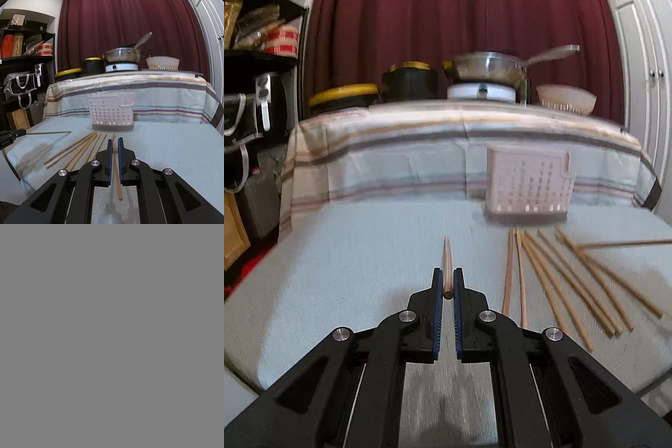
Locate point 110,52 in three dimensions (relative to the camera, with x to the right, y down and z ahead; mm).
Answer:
(-13, -405, 646)

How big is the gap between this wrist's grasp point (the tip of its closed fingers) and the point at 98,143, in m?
0.233

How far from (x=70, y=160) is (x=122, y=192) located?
0.170 meters

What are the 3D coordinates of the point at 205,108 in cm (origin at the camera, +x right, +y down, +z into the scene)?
(49.3, -2.5, 39.7)

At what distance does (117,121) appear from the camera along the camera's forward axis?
414 mm

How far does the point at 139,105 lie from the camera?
0.560 metres

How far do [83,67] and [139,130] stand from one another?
2.303ft

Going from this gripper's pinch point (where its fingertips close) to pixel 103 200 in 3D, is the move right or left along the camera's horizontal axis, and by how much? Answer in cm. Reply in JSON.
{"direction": "left", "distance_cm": 2.2}

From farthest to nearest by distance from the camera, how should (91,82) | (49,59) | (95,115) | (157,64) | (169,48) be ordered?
1. (49,59)
2. (169,48)
3. (91,82)
4. (157,64)
5. (95,115)

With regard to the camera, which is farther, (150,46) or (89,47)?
(89,47)

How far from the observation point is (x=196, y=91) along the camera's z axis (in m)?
0.405

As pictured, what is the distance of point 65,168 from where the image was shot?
0.762 feet

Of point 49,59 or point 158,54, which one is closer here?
point 158,54

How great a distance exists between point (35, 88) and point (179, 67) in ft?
4.593

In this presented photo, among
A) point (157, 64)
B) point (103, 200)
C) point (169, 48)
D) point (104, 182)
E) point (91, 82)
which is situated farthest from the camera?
point (169, 48)

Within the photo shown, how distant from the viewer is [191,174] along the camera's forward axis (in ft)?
0.524

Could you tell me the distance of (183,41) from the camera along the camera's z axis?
2.259 ft

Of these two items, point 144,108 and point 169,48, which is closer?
point 144,108

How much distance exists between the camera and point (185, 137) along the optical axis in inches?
12.00

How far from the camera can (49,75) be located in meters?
1.020

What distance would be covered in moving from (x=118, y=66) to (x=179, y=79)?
0.393 m

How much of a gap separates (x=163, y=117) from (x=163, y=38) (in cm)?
83.9

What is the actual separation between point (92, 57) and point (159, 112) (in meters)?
0.704

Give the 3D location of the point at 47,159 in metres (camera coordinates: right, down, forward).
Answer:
(-0.204, 0.146, 0.261)

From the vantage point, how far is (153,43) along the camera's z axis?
82.8cm

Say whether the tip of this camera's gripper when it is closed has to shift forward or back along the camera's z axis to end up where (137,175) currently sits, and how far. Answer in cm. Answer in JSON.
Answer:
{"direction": "back", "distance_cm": 6.2}

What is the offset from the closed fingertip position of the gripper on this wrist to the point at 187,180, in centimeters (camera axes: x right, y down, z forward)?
(15.9, 10.5, 2.2)
